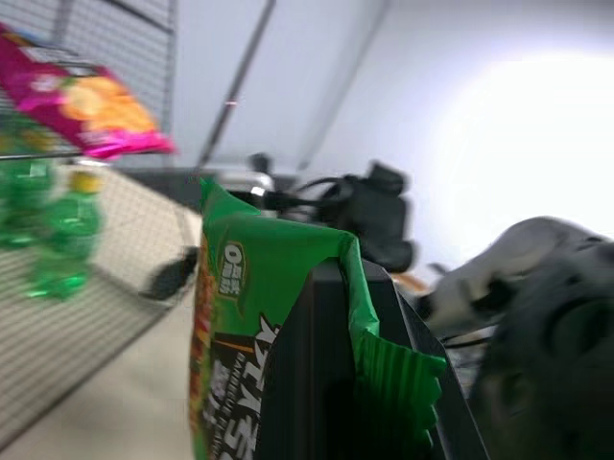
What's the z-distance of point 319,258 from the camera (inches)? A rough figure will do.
About 4 in

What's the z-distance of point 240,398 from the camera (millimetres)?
About 139 mm

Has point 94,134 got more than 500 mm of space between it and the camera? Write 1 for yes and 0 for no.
0

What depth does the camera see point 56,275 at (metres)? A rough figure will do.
About 0.42 m

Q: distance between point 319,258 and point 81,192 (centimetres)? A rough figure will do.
About 39 cm

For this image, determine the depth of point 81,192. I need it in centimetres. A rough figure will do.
About 40 cm

